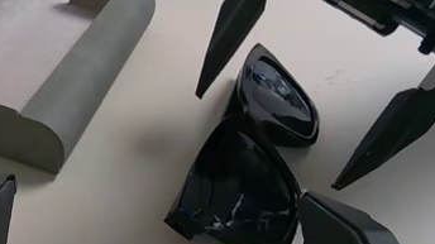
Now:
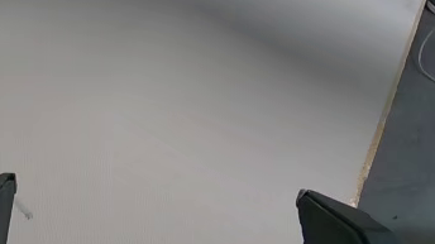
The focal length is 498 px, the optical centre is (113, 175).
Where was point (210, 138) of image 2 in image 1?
out of view
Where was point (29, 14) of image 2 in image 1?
[135, 158]
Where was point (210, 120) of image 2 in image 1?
out of view
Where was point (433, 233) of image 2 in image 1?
out of view
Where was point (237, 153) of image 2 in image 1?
out of view
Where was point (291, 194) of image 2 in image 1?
out of view
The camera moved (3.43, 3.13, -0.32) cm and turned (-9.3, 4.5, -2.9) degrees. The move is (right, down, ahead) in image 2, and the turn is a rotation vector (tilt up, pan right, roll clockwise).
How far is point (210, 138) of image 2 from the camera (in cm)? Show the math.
In image 1: out of view, so can't triangulate
Depth by eye ≈ 22.0 cm
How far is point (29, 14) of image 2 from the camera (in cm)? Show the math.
In image 1: (135, 158)
Lens distortion: small
Without the rotation = (135, 158) rotated by (9.3, -4.5, 2.9) degrees = (99, 76)
Disparity in x = 99 - 29 = 70 px
Pixels from centre = 99 - 113 = -14 px
Depth = (focal length · move right - pixels from centre · move ahead) / disparity = (498 · 3.43 - (-14) · (-0.32)) / 70 = (1708.14 - 4.48) / 70 = 1703.66 / 70 = 24.3 cm
